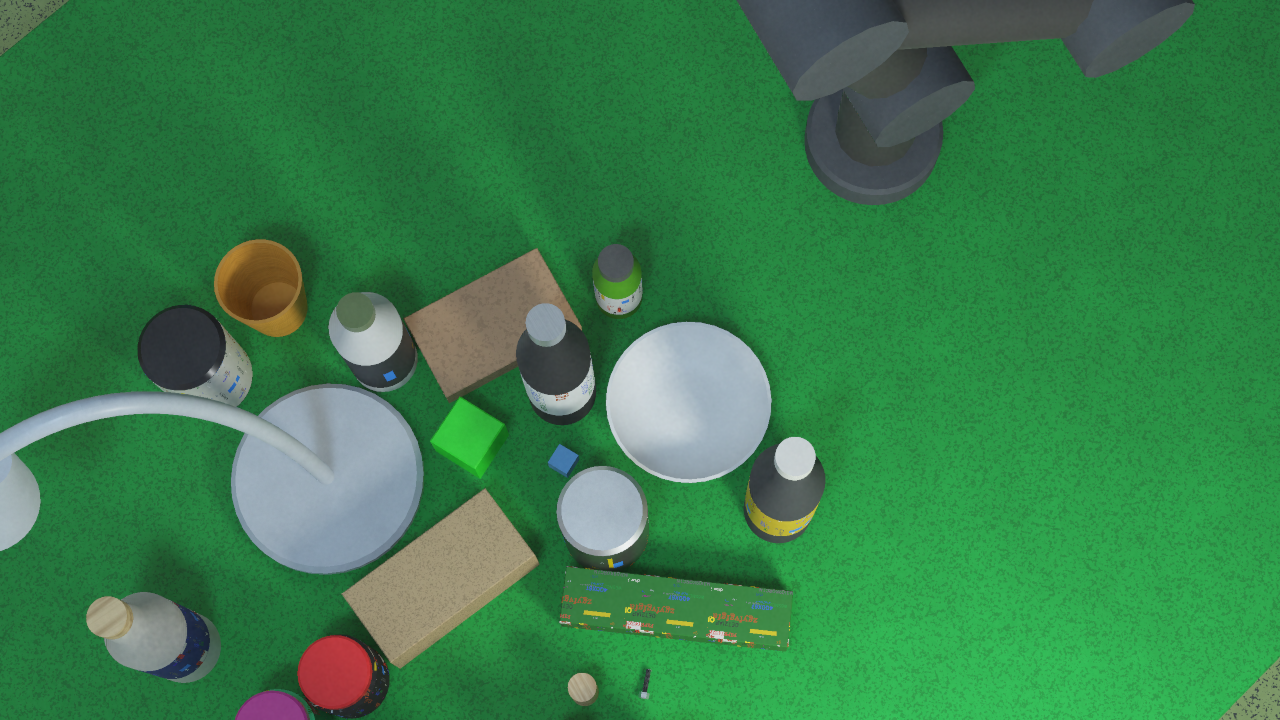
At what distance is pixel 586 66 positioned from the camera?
1713mm

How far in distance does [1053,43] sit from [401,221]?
0.623 meters

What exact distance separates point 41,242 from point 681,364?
592 millimetres

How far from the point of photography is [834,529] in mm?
1602

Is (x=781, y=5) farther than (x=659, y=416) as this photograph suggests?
No

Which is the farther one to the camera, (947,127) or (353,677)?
(947,127)

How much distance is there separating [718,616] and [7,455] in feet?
1.993

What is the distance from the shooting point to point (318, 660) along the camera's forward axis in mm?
1484

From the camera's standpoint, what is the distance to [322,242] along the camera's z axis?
1674mm

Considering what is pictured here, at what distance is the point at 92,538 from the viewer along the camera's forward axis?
1610mm

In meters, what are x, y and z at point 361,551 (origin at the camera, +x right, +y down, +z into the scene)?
(-0.239, 0.164, 1.585)

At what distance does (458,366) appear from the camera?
5.312 feet

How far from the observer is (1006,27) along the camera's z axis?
52.76 inches

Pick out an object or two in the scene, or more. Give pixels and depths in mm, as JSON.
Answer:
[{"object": "bottle", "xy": [373, 341], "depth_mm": 1518}, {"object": "cube", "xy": [563, 460], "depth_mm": 1601}]

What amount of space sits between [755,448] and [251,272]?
18.45 inches

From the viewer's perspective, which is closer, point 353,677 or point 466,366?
point 353,677

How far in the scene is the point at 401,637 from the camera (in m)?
1.527

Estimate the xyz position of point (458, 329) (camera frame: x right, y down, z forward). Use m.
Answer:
(-0.160, -0.027, 1.627)
